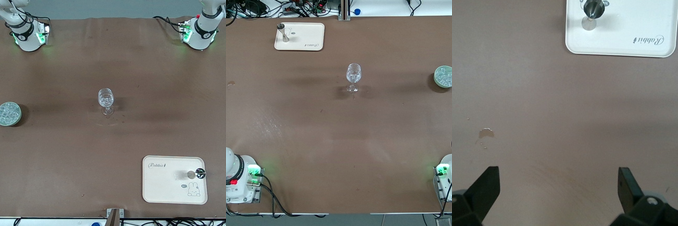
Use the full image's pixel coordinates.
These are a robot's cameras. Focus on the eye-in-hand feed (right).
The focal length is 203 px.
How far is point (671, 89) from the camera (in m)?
0.582
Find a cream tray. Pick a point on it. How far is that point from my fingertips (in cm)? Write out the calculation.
Where the fingertips would meet: pixel (558, 179), depth ≈ 16.4 cm
Cream tray: pixel (647, 7), depth ≈ 55.4 cm
Forward = object depth - fingertip depth = 55.4 - 16.4 = 39.0 cm
Right of the fingertips ≈ 22.1 cm
Down from the fingertips ≈ -32.7 cm
Total distance = √(forward² + right² + down²) = √(39.0² + 22.1² + (-32.7)²) = 55.5 cm
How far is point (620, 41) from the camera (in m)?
0.562
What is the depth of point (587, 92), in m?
0.577
